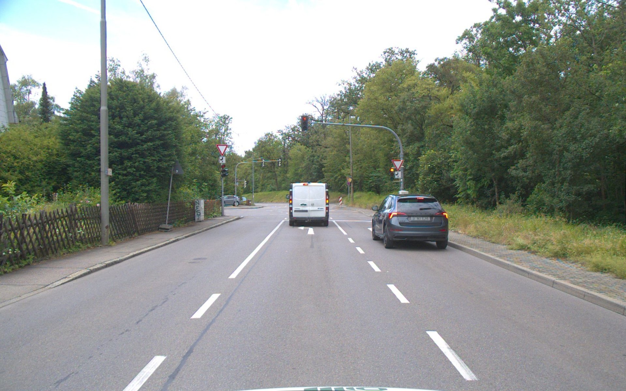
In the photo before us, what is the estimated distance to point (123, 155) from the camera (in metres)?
18.9

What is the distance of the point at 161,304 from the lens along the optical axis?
7533 mm

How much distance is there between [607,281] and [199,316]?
263 inches

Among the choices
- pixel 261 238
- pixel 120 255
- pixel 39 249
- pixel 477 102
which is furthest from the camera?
pixel 477 102

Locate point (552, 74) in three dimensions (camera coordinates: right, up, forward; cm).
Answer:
(1113, 534, 2498)

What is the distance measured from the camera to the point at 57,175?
65.2 feet

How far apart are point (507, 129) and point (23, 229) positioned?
2015 centimetres

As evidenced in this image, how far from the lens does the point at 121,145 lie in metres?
19.2

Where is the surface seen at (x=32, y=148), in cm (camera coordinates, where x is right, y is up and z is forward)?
(-1051, 155, 1938)

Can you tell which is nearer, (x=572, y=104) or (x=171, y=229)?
(x=171, y=229)

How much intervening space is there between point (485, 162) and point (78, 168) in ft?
69.2

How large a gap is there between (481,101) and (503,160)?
329 cm

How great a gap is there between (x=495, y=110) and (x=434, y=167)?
9278 mm

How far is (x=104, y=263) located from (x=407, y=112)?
114ft

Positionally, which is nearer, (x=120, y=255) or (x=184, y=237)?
(x=120, y=255)

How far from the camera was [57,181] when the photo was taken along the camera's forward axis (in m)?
19.9

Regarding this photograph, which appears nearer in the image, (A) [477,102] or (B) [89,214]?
(B) [89,214]

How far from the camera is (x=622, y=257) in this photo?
9702mm

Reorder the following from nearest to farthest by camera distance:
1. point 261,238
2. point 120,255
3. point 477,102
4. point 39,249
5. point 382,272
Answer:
point 382,272 → point 39,249 → point 120,255 → point 261,238 → point 477,102

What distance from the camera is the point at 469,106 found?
2925cm

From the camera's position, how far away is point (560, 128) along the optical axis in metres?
21.4

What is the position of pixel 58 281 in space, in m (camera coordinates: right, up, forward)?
(-4.72, -1.55, 9.60)

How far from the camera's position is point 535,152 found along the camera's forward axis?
22.6 m
